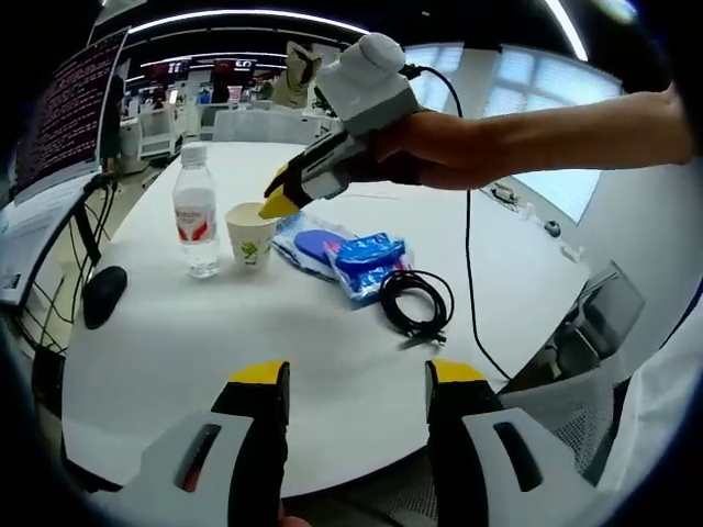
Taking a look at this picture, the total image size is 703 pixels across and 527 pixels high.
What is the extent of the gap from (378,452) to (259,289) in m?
0.240

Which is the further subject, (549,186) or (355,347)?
(549,186)

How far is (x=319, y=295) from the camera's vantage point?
1.007 feet

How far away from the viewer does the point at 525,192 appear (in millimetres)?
1962

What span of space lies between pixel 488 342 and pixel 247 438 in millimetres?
362

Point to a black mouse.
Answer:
[104, 294]

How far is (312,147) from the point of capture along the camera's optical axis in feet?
0.700

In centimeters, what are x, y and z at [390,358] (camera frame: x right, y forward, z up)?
(3.8, 25.6, -11.4)

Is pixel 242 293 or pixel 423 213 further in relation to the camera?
pixel 423 213

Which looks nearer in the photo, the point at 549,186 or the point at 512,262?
the point at 512,262

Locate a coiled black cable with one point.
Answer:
[414, 302]

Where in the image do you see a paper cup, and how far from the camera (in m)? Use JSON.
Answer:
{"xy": [249, 236], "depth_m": 0.262}

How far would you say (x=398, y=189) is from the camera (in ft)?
2.535

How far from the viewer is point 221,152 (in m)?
0.717

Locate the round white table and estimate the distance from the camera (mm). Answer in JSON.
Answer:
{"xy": [330, 362], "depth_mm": 234}

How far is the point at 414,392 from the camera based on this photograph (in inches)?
8.86

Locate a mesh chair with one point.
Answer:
(549, 423)

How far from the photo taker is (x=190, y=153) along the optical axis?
176 millimetres

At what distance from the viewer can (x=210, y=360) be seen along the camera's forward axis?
0.622ft

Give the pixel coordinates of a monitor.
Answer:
(67,109)

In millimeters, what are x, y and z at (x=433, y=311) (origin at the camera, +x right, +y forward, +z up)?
(115, 337, -75)

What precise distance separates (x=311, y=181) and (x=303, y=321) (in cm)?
16.3

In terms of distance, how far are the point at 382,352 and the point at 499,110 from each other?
312.3 centimetres
